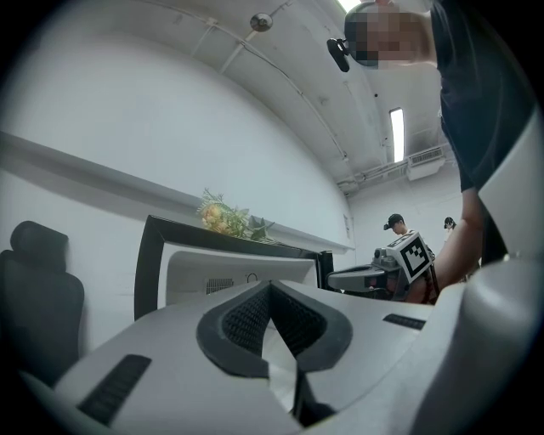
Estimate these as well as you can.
What's the distance between the spot at (x=240, y=188) and the spot at (x=165, y=135)? In m, please. Return JSON.

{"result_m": 0.56}

What's the distance between the spot at (x=266, y=172) and the spot at (x=342, y=263)? In m, please. Return JSON.

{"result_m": 1.98}

What's the distance between the spot at (x=234, y=164) and the spot at (x=372, y=153)? In m, please. Return JSON.

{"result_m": 2.73}

From the camera's point of view, is the spot at (x=259, y=102) or the spot at (x=240, y=188) farther away? Return JSON.

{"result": "spot at (x=259, y=102)"}

Farther one, the spot at (x=342, y=263) or the spot at (x=165, y=135)? Return JSON.

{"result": "spot at (x=342, y=263)"}

depth of the spot at (x=234, y=164)
In m, please. Return JSON.

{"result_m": 0.82}

